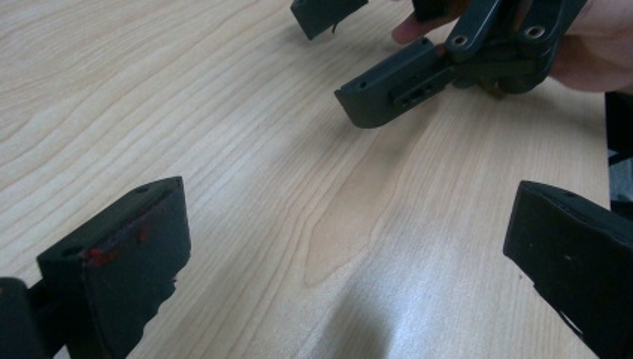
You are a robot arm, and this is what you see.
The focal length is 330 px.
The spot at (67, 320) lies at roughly 5.3 centimetres from the camera.
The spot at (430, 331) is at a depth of 12.4 centimetres.
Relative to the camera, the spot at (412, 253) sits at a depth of 14.1 centimetres.
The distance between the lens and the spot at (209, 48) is 18.2 centimetres.
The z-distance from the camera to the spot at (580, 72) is 17.4 centimetres.
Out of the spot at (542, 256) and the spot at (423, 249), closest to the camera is the spot at (542, 256).
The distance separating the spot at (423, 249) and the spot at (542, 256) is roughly 6.9 centimetres.
